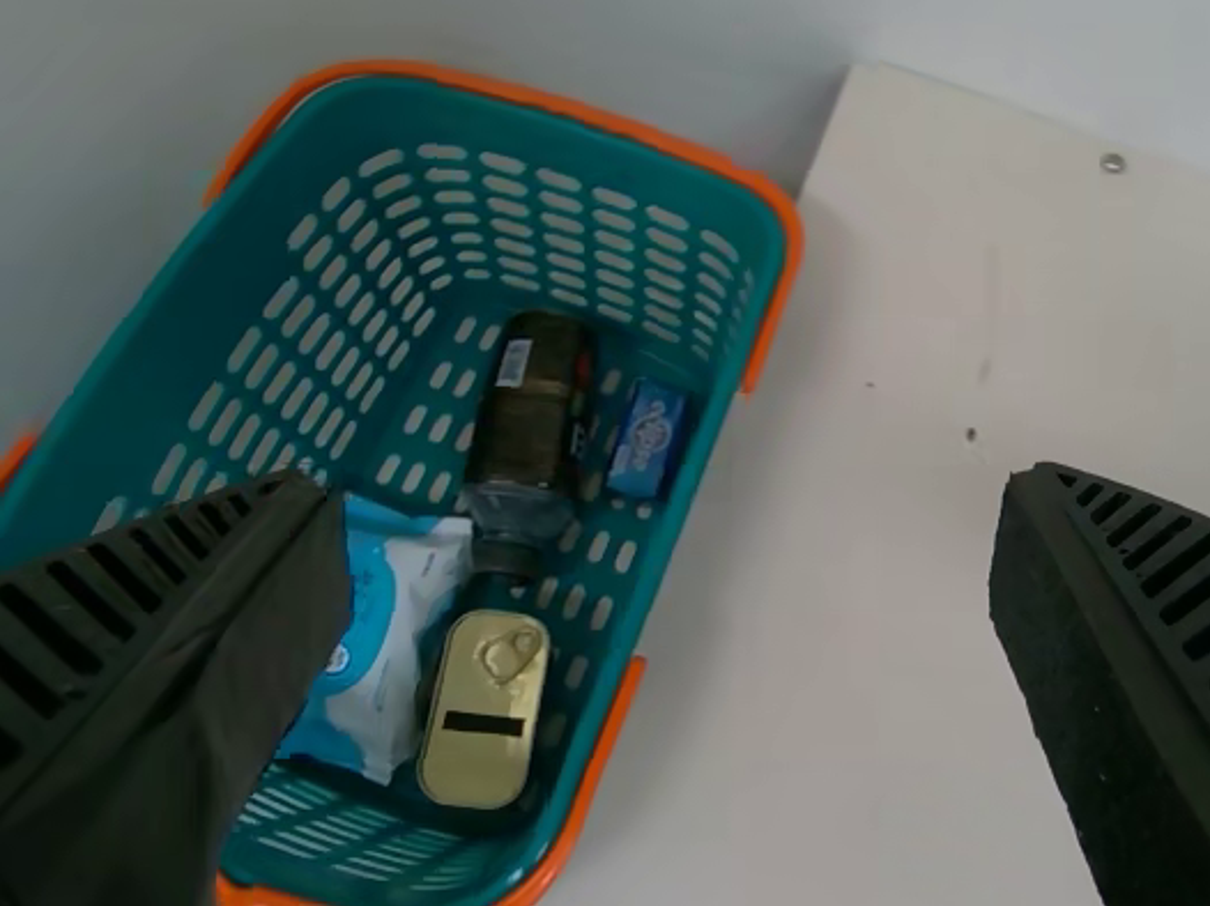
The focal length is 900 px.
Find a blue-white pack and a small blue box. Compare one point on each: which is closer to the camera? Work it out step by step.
Blue-white pack: at (376, 647), depth ≈ 47.5 cm
Small blue box: at (649, 442), depth ≈ 56.8 cm
Depths: 47.5 < 56.8
Answer: blue-white pack
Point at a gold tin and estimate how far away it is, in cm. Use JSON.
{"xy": [484, 709], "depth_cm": 47.5}
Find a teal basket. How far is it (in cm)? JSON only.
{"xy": [215, 281], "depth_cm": 41.3}
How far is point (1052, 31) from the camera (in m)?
0.493
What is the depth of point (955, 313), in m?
0.488
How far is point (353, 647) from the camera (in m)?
0.474
